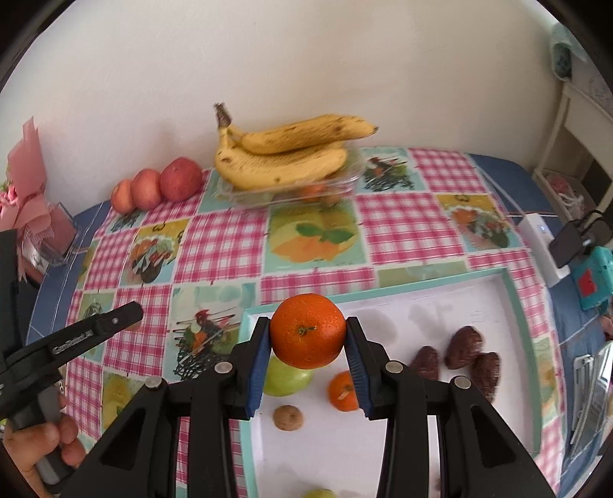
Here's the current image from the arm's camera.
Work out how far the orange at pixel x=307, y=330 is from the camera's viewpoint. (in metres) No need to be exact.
0.10 metres
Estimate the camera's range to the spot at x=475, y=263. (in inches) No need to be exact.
9 inches
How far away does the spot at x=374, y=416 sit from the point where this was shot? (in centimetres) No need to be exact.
6 centimetres
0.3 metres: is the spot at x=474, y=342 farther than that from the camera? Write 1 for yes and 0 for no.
0
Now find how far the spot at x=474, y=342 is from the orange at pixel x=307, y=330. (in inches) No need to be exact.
7 inches
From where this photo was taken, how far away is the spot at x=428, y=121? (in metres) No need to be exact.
0.32 metres
